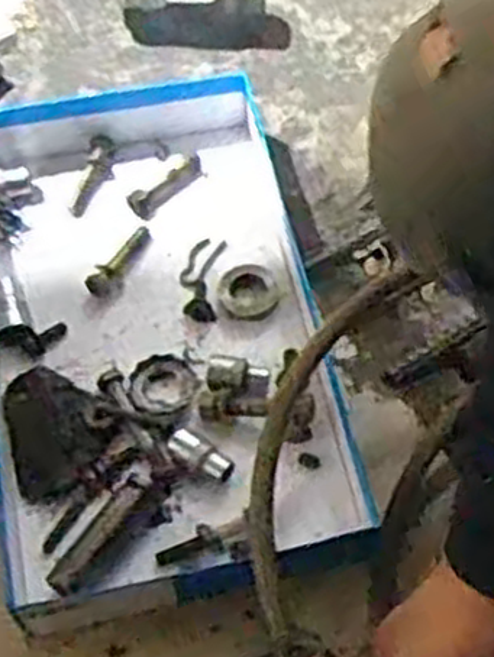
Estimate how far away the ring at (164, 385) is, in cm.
62.6
